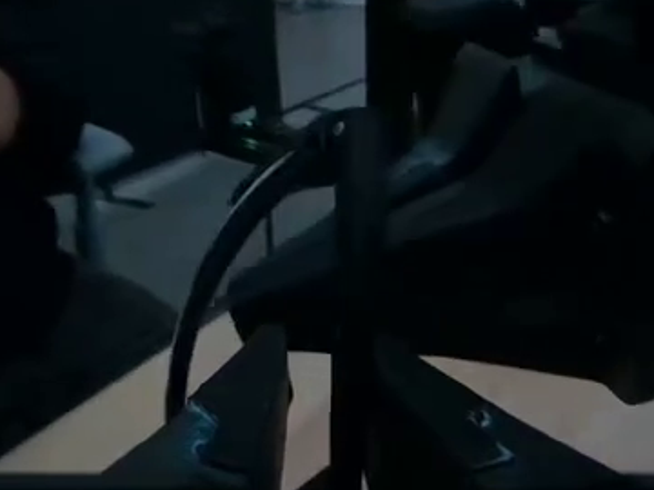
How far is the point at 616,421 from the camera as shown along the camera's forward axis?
1.144 ft

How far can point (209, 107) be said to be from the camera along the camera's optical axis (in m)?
0.702

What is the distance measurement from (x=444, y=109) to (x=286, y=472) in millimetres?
250

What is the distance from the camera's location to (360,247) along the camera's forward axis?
11.0 cm

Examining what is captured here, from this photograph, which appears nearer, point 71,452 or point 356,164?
point 356,164

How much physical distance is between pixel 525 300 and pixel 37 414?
1.108ft

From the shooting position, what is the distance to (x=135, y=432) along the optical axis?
0.346 m

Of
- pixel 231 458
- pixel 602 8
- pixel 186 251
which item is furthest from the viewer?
pixel 186 251

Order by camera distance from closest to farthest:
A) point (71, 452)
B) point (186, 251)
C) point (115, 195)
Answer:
point (71, 452)
point (186, 251)
point (115, 195)

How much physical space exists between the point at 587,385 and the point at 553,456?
344 mm

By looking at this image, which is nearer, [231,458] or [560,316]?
[231,458]

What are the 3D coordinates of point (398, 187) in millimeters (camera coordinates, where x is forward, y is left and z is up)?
(122, -14, 12)

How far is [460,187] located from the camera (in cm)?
11.5

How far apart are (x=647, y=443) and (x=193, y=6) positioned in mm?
610

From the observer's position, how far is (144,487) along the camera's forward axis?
3.4 centimetres

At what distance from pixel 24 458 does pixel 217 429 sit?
1.072 feet

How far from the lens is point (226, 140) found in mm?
708

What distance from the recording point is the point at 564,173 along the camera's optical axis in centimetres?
10.2

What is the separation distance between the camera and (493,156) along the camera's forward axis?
0.116 metres

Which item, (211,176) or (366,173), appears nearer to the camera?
(366,173)

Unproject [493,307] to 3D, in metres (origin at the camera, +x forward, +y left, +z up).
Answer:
(0.116, -0.031, -0.012)

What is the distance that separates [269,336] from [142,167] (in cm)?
242.0

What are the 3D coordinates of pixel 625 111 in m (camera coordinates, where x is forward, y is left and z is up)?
(0.096, -0.045, 0.021)
